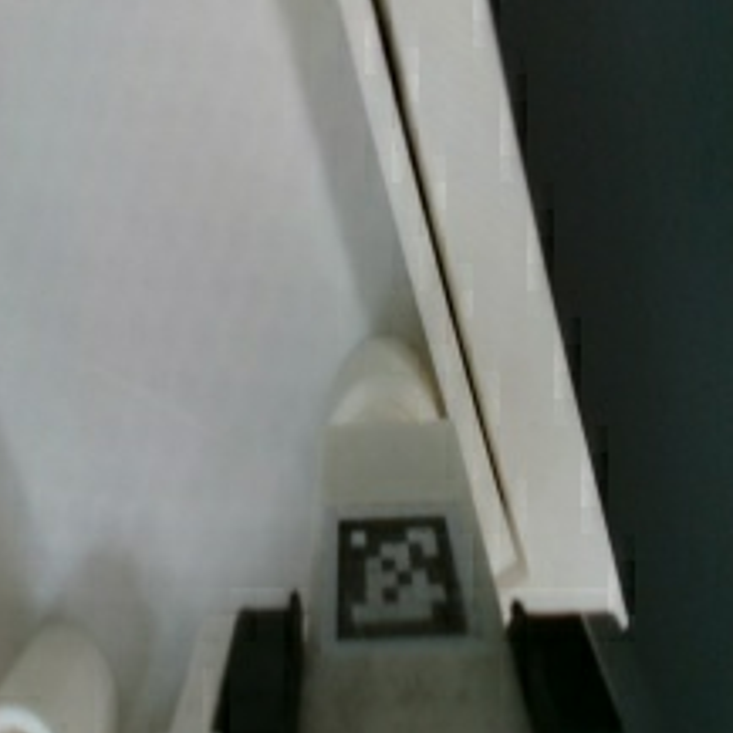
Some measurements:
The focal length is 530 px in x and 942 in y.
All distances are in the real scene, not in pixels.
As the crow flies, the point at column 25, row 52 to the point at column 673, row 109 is 18.1 centimetres.
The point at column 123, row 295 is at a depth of 15.7 centimetres.
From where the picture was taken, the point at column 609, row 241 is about 15.4 centimetres away.
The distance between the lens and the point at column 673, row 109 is 15.0 centimetres.
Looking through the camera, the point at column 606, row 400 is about 16.0 centimetres away.
